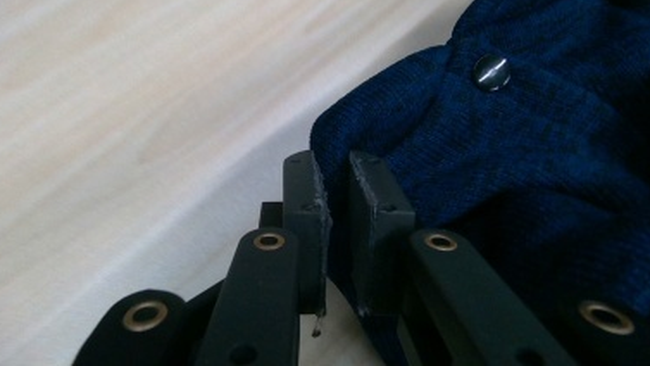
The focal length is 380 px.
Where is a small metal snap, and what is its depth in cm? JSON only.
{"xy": [490, 73], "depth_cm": 11.4}
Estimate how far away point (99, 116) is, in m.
0.161
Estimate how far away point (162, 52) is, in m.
0.178
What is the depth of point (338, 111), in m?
0.095
